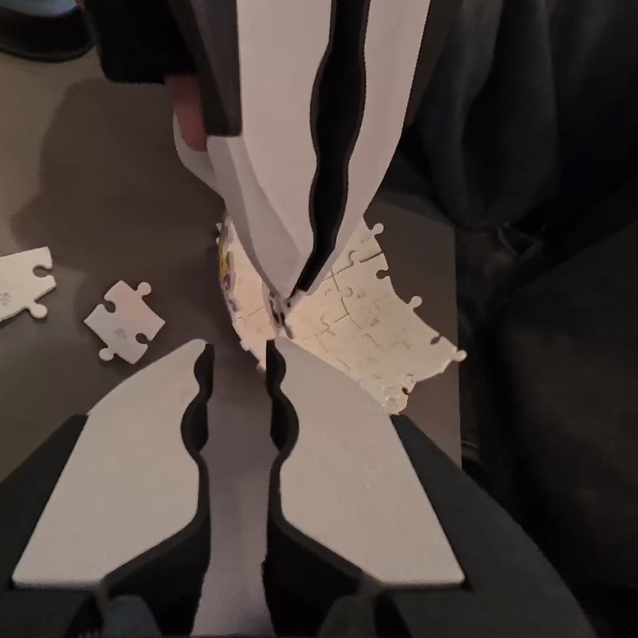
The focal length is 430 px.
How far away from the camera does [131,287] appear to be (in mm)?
187

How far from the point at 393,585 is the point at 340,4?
0.133 metres

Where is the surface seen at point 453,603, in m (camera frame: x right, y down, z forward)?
(0.018, 0.040, 0.059)

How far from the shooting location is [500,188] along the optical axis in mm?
398

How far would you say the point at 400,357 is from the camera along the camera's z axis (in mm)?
235

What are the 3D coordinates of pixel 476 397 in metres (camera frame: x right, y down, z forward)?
(0.150, 0.081, 0.450)

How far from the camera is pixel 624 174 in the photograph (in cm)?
38.3

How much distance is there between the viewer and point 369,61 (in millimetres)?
125

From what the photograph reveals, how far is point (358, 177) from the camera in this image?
0.453 feet

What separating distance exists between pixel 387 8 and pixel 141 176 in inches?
5.39

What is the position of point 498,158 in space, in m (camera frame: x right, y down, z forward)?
(0.132, -0.119, 0.379)

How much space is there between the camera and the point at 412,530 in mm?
69

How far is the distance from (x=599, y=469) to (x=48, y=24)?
43.7 centimetres

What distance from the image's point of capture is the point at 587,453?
35.8 centimetres

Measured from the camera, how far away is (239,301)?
0.649 ft

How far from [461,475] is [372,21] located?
0.110 meters
